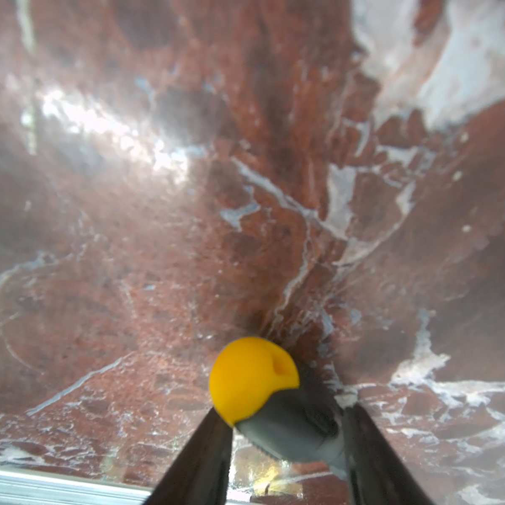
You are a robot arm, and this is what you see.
fingertips to the screwdriver under 4 cm? Answer in JSON.
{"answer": true}
